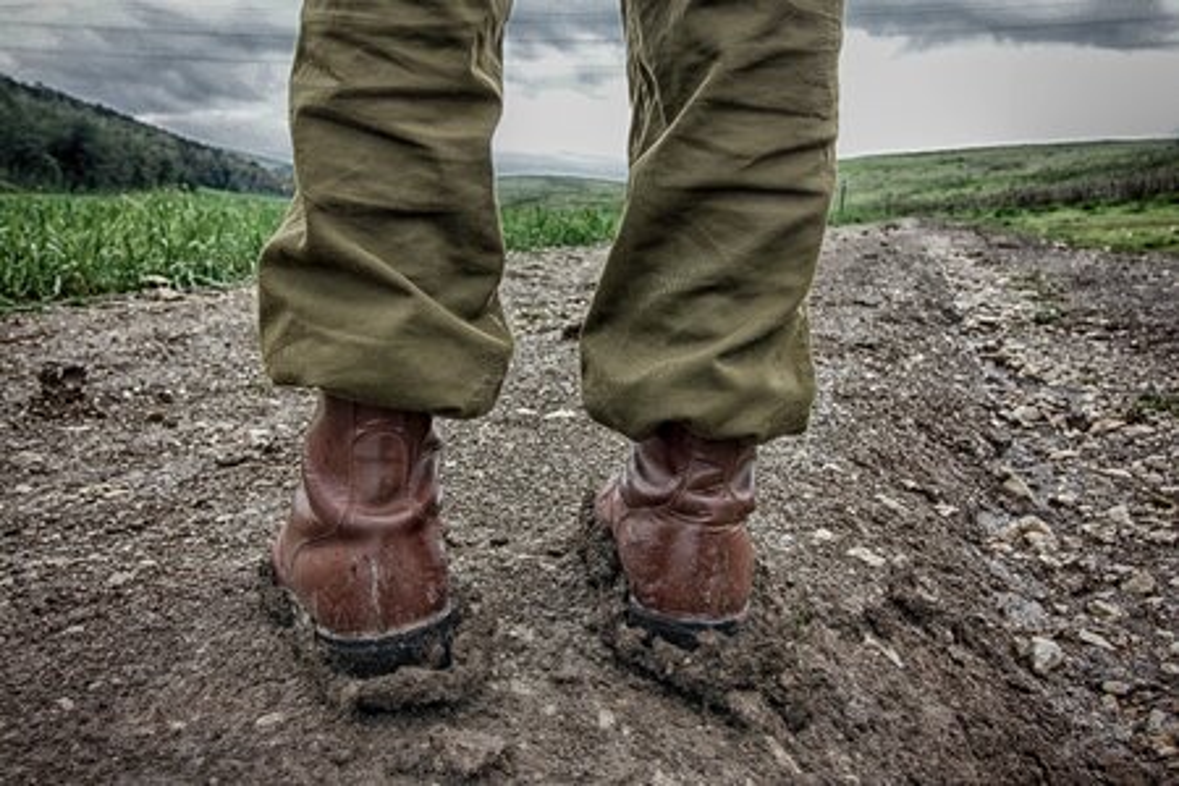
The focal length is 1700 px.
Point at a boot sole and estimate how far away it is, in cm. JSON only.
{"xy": [362, 648], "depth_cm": 90.1}
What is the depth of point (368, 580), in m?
0.897
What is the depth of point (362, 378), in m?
0.866
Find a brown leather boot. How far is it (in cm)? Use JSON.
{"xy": [368, 538], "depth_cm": 89.7}
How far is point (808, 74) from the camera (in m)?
0.904
